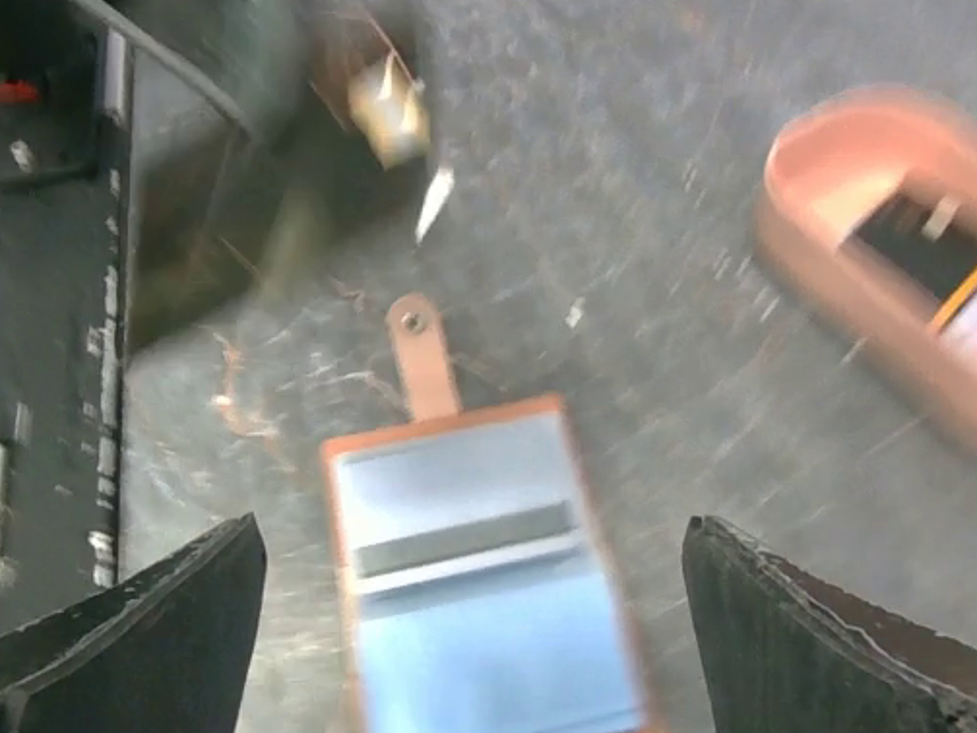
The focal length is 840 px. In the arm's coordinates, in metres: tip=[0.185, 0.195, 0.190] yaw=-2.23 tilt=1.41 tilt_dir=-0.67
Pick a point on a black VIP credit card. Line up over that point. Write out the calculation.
Black VIP credit card: pixel (945, 243)
Going straight down, the gripper lands at: (459, 727)
Offset right in the picture ≈ 0.232 m
Offset up in the picture ≈ 0.224 m
Picture right, in the arm's axes = (cos(yaw), sin(yaw)) = (cos(-2.23), sin(-2.23)) = (-0.612, -0.790)
Picture up, in the arm's axes = (-sin(yaw), cos(yaw)) = (0.790, -0.612)
Move = offset right * picture right + offset up * picture up = 0.232 * (-0.612, -0.790) + 0.224 * (0.790, -0.612) = (0.035, -0.320) m
New position = tip + move = (0.185, 0.195) + (0.035, -0.320) = (0.220, -0.125) m
Length of the move = sqrt(0.035^2 + (-0.320)^2) = 0.322 m
Already lined up (within 0.02 m)? 0.322 >= 0.02, so no
